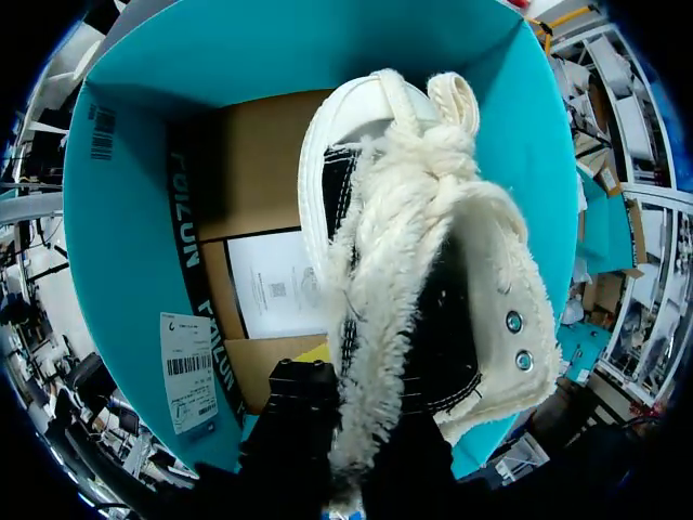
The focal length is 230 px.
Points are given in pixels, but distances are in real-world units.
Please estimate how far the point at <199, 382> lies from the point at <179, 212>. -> I'd say 6.4 in.
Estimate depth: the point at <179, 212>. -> I'd say 6.6 in.
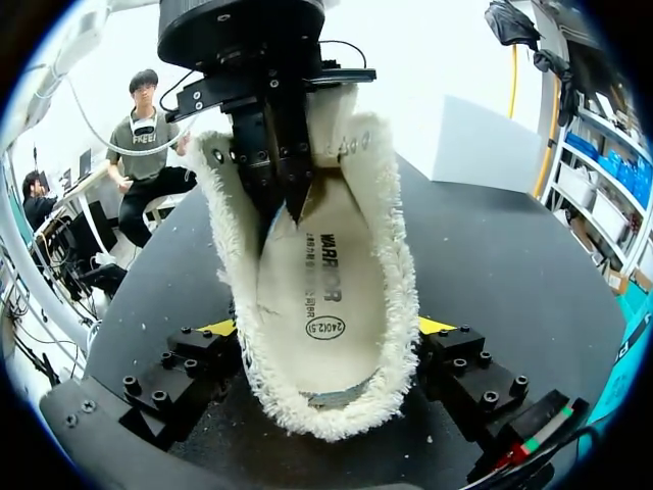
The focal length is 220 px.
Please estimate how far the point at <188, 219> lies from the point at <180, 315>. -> I'd say 5.2 in.
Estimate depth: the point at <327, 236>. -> I'd say 4.9 in.
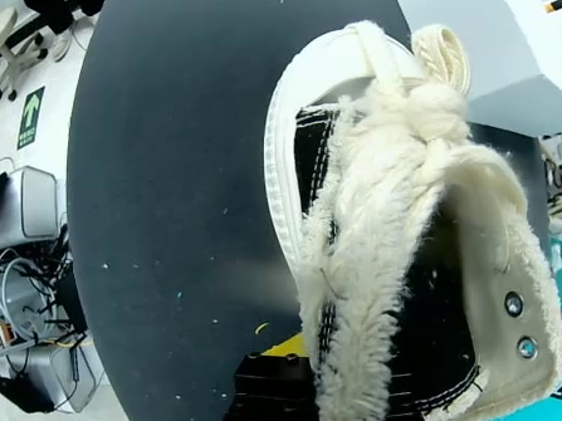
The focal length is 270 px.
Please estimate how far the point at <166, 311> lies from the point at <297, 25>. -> I'd say 11.0 in.
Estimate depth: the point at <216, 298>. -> I'd say 7.4 in.
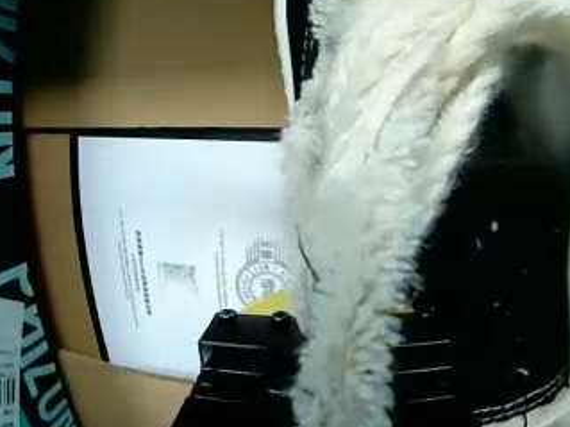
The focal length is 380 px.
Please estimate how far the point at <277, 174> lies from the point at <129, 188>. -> I'd say 2.4 in.
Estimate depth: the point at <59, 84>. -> I'd say 5.4 in.
